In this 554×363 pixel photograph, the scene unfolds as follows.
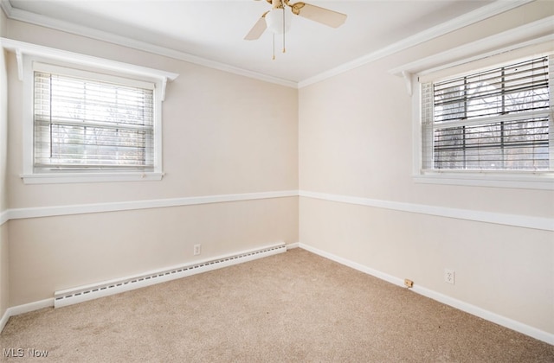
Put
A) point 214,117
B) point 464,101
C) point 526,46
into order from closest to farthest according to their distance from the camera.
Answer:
point 526,46, point 464,101, point 214,117

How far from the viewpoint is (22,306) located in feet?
7.27

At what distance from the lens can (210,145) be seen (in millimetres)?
3188

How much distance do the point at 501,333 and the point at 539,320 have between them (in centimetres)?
26

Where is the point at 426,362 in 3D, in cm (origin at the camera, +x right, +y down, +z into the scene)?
(96, 116, 169)

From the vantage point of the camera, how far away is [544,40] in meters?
1.83

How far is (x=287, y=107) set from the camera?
3.88 m

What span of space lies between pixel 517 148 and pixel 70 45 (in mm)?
3839

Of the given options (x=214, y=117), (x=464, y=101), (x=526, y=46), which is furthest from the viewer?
(x=214, y=117)

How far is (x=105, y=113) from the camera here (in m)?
2.57

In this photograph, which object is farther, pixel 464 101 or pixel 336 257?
pixel 336 257

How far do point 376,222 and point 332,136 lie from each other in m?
1.22

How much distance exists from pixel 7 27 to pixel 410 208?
385 centimetres

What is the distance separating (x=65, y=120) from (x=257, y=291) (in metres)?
2.40

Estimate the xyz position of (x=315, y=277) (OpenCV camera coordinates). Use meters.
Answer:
(0.43, 1.08, 2.94)

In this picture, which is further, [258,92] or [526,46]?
[258,92]

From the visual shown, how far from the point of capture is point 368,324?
6.83 ft

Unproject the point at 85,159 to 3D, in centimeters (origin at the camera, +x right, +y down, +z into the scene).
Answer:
(-180, -21, 248)

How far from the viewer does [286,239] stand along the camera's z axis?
3916 millimetres

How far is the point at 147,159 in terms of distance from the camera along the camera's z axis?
2816 millimetres

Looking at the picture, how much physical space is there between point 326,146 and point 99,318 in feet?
9.84

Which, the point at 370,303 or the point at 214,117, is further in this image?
the point at 214,117

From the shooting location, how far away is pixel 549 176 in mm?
1863
